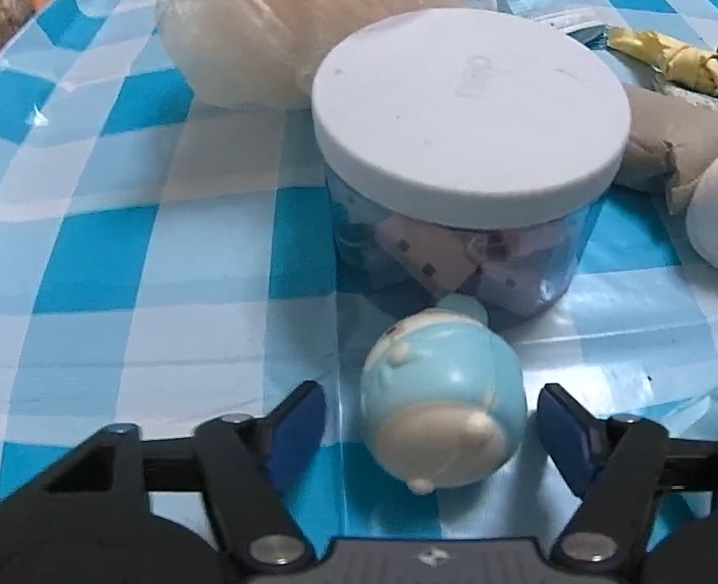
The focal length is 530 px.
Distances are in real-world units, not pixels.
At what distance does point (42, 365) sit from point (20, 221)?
9.1cm

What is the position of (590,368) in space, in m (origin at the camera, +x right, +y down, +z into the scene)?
(0.079, 0.027, 0.169)

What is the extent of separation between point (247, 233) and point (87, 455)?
14.0cm

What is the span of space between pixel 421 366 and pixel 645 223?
137mm

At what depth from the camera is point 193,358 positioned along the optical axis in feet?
0.609

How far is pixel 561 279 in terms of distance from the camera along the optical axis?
17.3 centimetres

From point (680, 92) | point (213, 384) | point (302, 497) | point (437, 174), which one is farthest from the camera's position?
point (680, 92)

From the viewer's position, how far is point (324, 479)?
15.8cm

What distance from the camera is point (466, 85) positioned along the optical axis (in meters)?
0.146

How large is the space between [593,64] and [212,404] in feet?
0.566

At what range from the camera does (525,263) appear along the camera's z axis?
152mm

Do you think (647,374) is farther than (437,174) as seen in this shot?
Yes

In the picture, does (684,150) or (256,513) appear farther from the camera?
(684,150)

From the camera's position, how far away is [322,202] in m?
0.221

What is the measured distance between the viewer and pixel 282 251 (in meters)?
0.208

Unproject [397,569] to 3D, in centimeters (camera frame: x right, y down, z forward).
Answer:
(0.4, 3.3, 5.8)

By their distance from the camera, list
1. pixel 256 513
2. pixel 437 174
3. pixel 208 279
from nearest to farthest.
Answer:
pixel 256 513, pixel 437 174, pixel 208 279

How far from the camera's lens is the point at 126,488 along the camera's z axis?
0.251ft

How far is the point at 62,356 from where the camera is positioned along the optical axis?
0.622ft

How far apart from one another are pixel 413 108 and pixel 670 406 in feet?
0.429

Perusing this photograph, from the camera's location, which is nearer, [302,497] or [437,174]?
[437,174]

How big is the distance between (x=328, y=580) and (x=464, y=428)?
71mm

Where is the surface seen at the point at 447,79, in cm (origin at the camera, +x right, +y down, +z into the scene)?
(2.6, -6.4, 14.9)
